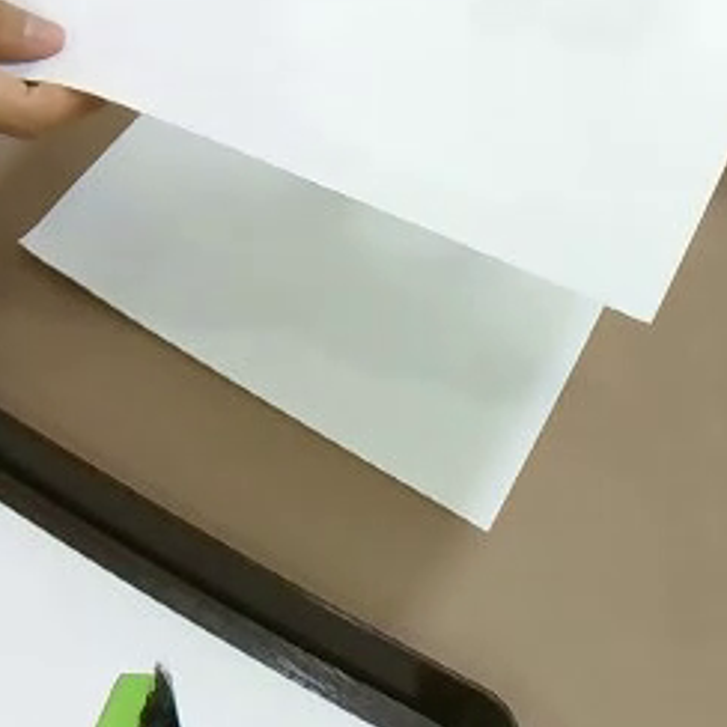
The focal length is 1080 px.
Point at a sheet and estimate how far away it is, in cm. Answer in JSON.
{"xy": [409, 347], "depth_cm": 58.9}
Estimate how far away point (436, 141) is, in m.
0.43
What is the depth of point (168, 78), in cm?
42.0
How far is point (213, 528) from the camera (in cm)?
51.4
